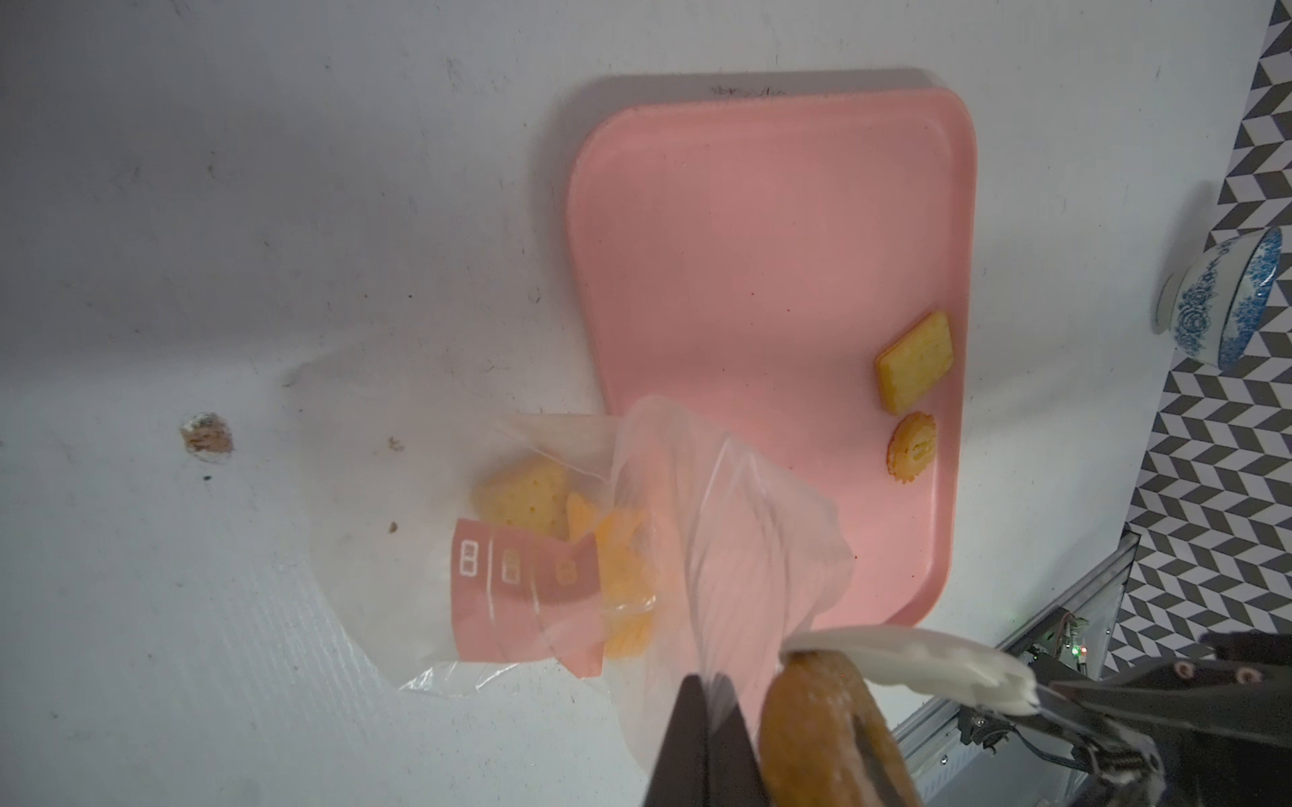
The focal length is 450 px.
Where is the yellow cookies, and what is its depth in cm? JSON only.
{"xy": [523, 496], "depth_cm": 16.8}
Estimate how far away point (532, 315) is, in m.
0.16
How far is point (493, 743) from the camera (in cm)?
19.8
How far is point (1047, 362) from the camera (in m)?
0.36
